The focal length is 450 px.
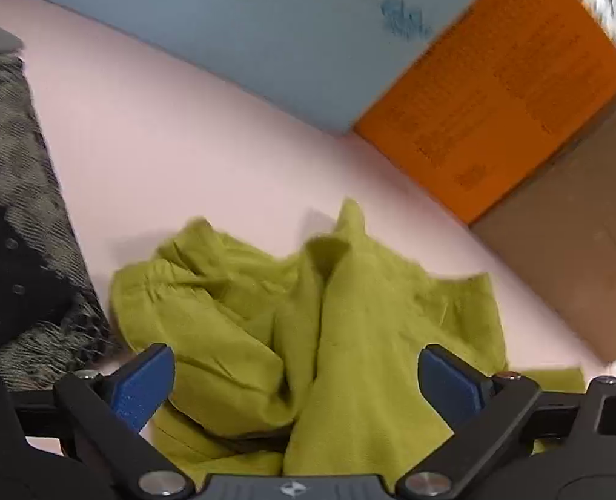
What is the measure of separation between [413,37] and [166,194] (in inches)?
10.47

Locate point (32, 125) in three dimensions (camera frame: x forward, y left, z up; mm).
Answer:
(214, 155, 70)

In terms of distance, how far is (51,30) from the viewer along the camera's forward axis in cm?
28.7

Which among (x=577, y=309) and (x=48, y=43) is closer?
(x=48, y=43)

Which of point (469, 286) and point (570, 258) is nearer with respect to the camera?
point (469, 286)

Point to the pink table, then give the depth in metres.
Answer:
(185, 151), 0.309 metres

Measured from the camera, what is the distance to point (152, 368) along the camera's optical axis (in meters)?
0.119

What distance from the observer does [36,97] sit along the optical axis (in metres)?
0.246

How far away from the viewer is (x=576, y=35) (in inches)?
14.64

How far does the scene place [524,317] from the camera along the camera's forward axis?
0.526 m

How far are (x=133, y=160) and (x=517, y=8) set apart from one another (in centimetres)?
38.4

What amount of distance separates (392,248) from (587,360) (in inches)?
17.29

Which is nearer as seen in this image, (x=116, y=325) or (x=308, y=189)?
(x=116, y=325)

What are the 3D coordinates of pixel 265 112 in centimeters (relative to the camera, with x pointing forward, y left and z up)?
(40.5, 3.9, 12.7)

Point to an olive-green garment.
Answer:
(324, 327)

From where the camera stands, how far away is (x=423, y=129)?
19.23 inches

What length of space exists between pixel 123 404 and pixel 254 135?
30.6 cm

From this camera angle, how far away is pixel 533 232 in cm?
54.2

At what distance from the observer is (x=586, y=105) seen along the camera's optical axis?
0.420 meters
